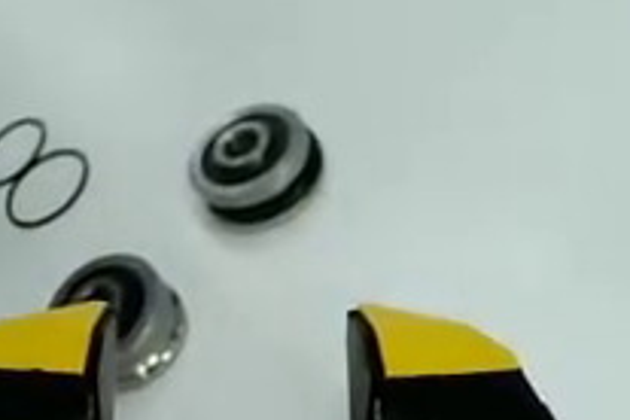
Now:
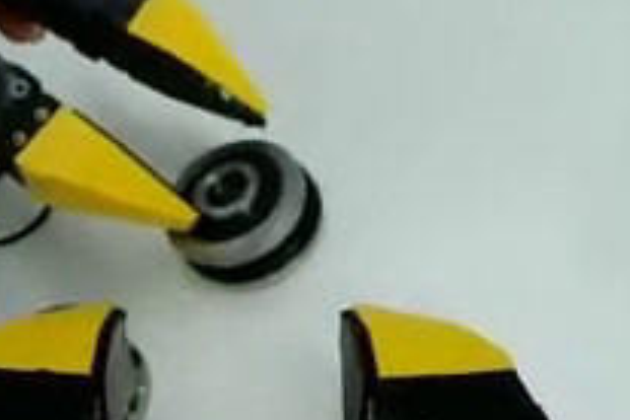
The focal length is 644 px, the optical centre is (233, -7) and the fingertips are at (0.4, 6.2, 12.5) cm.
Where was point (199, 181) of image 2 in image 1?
[215, 142]
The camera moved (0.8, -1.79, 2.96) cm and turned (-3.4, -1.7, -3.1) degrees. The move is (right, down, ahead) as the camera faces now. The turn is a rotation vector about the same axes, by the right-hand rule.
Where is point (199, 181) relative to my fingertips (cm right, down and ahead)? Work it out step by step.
Same point in image 1: (215, 142)
Lens distortion: small
With the camera's turn undone = (215, 142) rotated by (3.4, 1.7, 3.1) degrees = (227, 102)
Shift in y = 102 - 181 = -79 px
Pixels from centre = 102 - (-7) = 109 px
Depth = (focal length * move down - pixels from centre * move ahead) / shift = (644 * (-1.79) - 109 * 2.96) / (-79) = (-1152.76 - 322.64) / (-79) = -1475.4 / (-79) = 18.7 cm
Right of the camera ≈ -1.0 cm
Down from the camera ≈ 5.6 cm
From the fingertips = (right, down, depth) - fingertips = (-1.0, 5.6, 18.7) - (0.4, 6.2, 12.5) = (-1.4, -0.6, 6.2) cm
Between the fingers? no
